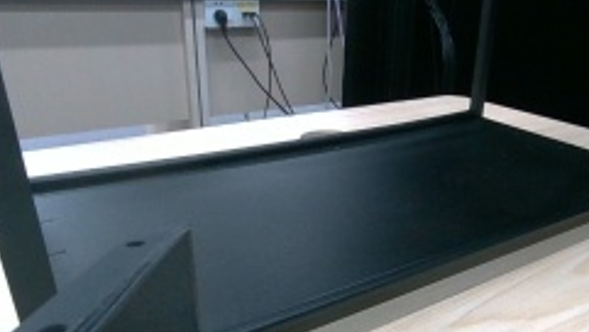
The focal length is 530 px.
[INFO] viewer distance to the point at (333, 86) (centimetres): 182
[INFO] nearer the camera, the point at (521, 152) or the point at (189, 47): point at (521, 152)
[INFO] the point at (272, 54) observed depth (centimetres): 169
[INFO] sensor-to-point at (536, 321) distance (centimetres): 20
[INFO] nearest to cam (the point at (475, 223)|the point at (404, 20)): point at (475, 223)
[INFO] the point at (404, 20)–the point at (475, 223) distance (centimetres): 109
